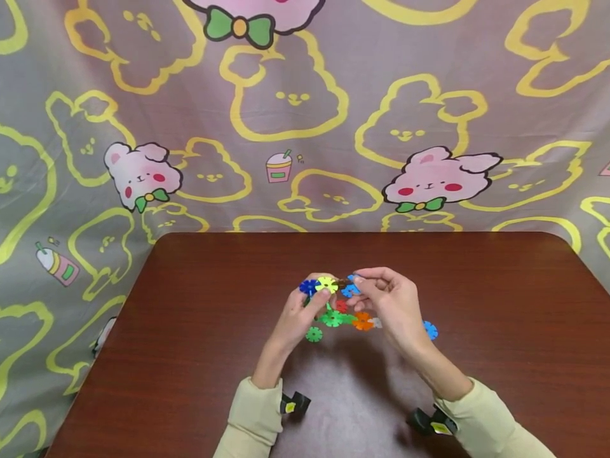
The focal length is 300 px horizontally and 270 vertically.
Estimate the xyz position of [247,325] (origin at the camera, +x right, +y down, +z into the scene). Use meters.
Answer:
(-0.121, 0.225, 0.619)

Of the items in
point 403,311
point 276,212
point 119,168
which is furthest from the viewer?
point 276,212

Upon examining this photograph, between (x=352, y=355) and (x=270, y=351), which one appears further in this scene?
(x=352, y=355)

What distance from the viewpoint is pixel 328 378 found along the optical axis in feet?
1.768

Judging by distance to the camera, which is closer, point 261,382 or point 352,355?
point 261,382

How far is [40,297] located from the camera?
1.234 feet

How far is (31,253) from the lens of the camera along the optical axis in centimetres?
37.3

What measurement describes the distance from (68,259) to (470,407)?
586 millimetres

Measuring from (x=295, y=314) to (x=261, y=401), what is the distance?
0.435ft

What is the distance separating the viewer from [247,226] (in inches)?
30.99

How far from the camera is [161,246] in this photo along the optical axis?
78.3 centimetres

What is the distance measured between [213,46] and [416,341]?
0.517 metres

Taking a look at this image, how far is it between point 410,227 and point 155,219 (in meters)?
0.648

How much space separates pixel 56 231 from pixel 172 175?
10.79 inches

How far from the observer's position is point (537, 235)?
30.22 inches

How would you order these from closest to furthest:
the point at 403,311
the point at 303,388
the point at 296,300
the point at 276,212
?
the point at 403,311 → the point at 296,300 → the point at 303,388 → the point at 276,212

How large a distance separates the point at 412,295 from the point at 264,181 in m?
0.387

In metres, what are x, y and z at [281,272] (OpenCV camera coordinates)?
(-0.059, 0.117, 0.732)

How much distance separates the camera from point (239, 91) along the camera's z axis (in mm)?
481

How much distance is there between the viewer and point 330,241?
792 millimetres

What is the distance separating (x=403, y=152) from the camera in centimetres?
57.2

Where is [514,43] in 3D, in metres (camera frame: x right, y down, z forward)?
(0.270, -0.267, 0.422)

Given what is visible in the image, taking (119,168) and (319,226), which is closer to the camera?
(119,168)
